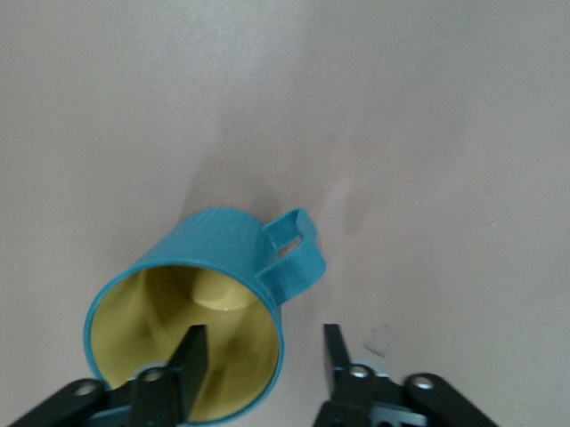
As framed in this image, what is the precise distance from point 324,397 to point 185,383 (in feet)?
0.56

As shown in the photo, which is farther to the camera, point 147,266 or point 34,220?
point 34,220

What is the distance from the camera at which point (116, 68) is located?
0.681ft

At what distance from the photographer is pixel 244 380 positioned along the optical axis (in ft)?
0.54

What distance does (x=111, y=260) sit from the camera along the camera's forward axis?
9.22 inches

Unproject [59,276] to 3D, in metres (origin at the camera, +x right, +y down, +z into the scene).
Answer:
(-0.159, 0.043, 0.237)

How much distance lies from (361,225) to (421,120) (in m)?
0.08

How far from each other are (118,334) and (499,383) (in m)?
0.27

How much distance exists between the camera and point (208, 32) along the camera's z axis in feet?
0.66

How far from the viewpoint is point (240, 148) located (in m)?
0.22

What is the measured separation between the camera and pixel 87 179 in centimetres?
22.0

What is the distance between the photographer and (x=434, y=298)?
24.0cm

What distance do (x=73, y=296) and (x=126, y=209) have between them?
0.08 metres

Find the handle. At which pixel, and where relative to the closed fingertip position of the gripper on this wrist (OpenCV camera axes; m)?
(296, 252), offset (0.015, -0.043, -0.010)

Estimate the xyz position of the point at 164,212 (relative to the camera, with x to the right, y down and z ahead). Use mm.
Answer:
(-80, -2, 225)

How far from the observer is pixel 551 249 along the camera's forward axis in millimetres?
229

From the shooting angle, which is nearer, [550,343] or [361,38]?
[361,38]
